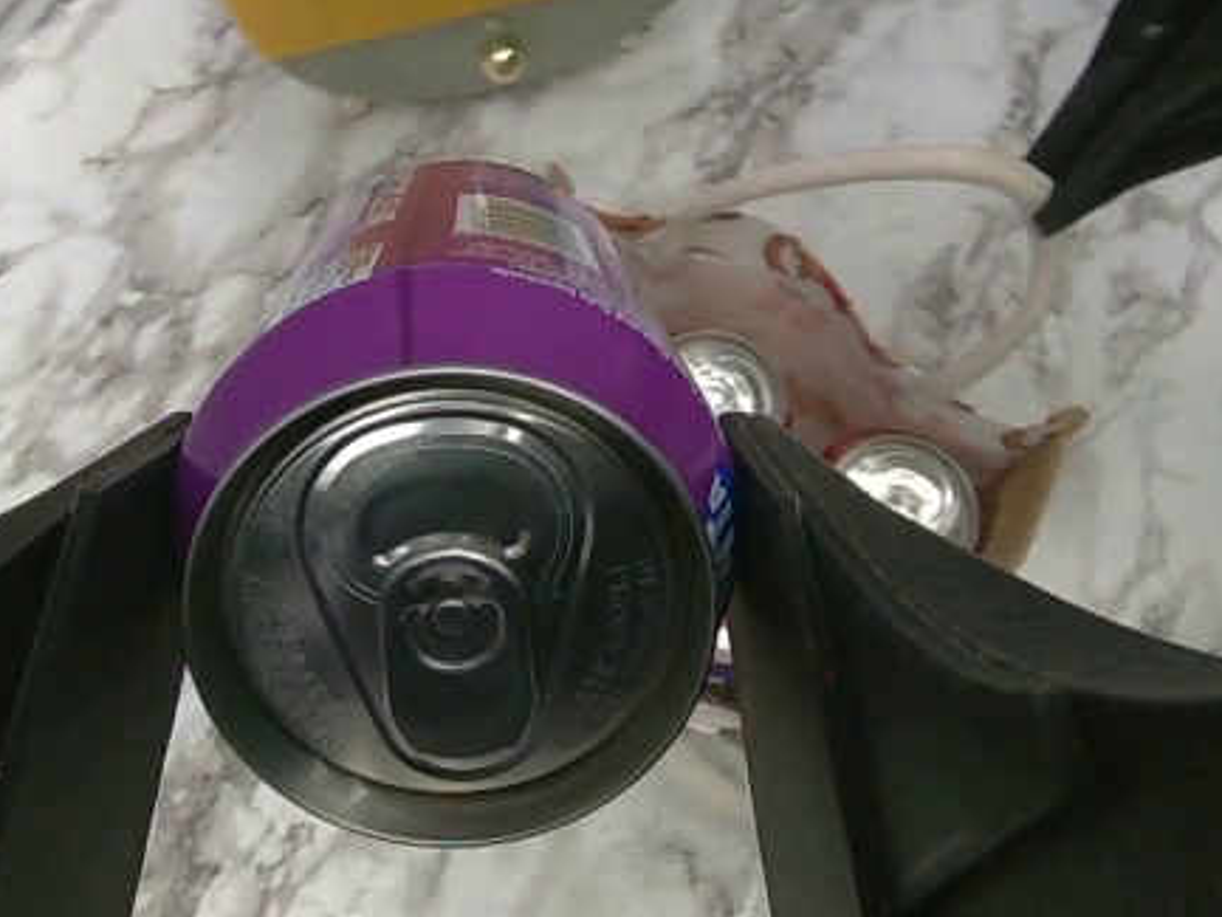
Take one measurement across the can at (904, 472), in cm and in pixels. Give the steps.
Real span ≈ 5.0 cm
Edge pixels: (850, 444), (979, 513)
Span in pixels = sqrt((979 - 850)^2 + (513 - 444)^2) = 146 px
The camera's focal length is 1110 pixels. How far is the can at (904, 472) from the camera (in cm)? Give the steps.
Distance = focal length * real span / span in pixels = 1110 * 5.0 / 146 = 38.0 cm
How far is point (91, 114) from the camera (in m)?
0.59
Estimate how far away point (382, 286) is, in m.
0.12
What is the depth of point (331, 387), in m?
0.11
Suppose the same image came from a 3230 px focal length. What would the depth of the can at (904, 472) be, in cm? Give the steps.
Distance = focal length * real span / span in pixels = 3230 * 5.0 / 146 = 110.6 cm
